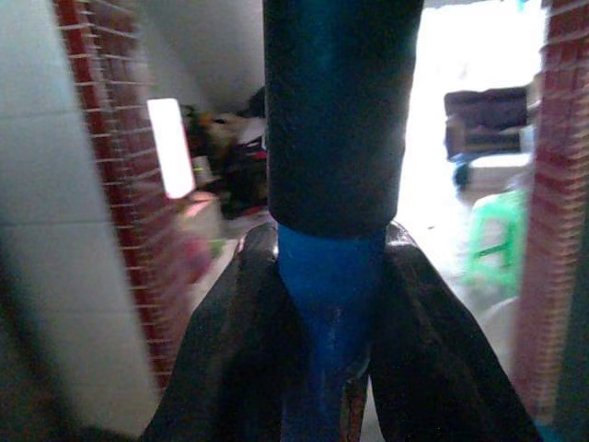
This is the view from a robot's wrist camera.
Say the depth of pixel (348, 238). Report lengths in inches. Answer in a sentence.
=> From the viewpoint of this photo, pixel (348, 238) is 2.4in away.
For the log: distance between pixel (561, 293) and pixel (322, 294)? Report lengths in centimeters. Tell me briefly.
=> Straight-line distance, pixel (561, 293) to pixel (322, 294): 87.4cm.
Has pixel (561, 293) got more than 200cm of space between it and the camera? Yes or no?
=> no
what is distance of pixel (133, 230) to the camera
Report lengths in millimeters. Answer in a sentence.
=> Measured from the camera, pixel (133, 230) is 781mm away.
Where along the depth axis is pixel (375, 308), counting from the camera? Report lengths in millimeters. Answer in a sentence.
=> Seen from the camera, pixel (375, 308) lies at a depth of 72mm.
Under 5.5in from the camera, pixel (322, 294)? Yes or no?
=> yes
